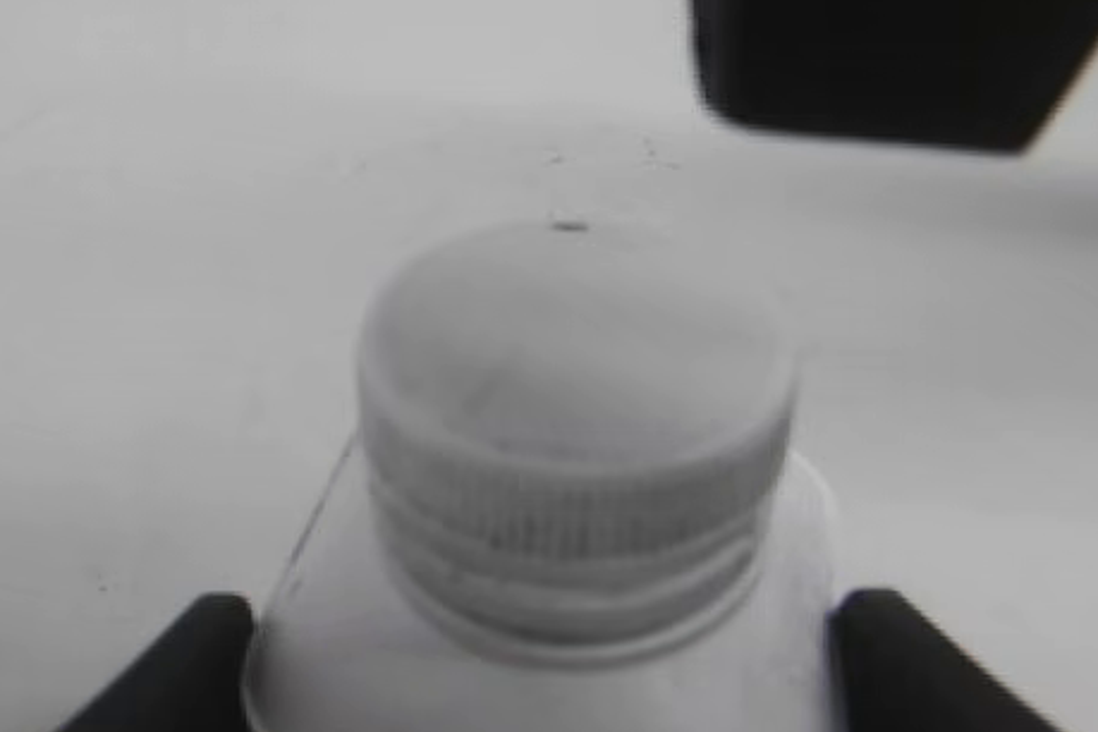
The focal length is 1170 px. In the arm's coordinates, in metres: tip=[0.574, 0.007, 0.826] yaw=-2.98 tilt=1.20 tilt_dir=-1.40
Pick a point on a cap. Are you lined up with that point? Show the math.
Cap: pixel (580, 434)
Going straight down, the gripper lands at: (545, 688)
Error right in the image ≈ 0.002 m
Error up in the image ≈ -0.001 m
Image right, in the arm's axes = (cos(yaw), sin(yaw)) = (cos(-2.98), sin(-2.98)) = (-0.987, -0.161)
Image up, in the arm's axes = (-sin(yaw), cos(yaw)) = (0.161, -0.987)
Move = error right · image right + error up · image up = 0.002 · (-0.987, -0.161) + (-0.001) · (0.161, -0.987) = (-0.002, 0.001) m
New position = tip + move = (0.574, 0.007) + (-0.002, 0.001) = (0.572, 0.008) m
Distance to move = √((-0.002)² + 0.001²) = 0.002 m
Lined up (within 0.02 m)? 0.002 < 0.02, so yes
